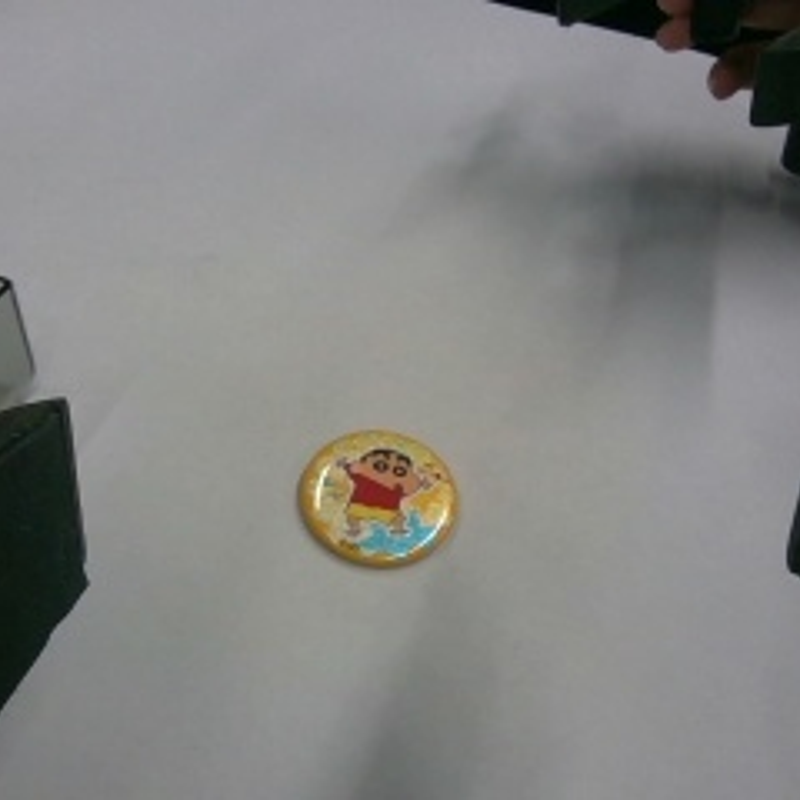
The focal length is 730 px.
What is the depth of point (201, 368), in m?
0.234
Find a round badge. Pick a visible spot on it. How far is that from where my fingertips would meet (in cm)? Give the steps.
Where the fingertips would meet: at (428, 448), depth ≈ 11.4 cm
Round badge: at (378, 498), depth ≈ 20.2 cm
Forward = object depth - fingertip depth = 20.2 - 11.4 = 8.8 cm
Right of the fingertips ≈ -0.6 cm
Down from the fingertips ≈ 2.0 cm
Total distance = √(forward² + right² + down²) = √(8.8² + (-0.6)² + 2.0²) = 9.0 cm
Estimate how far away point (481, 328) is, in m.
0.262
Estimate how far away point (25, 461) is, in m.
0.075
